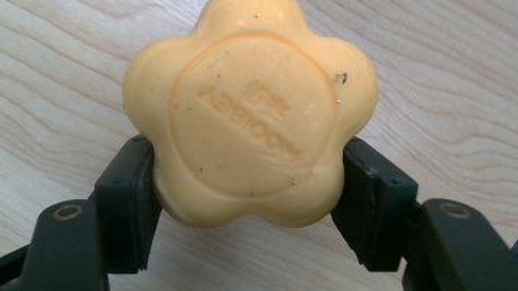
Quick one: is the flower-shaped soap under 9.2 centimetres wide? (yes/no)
yes

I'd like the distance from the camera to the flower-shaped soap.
roughly 6.8 centimetres

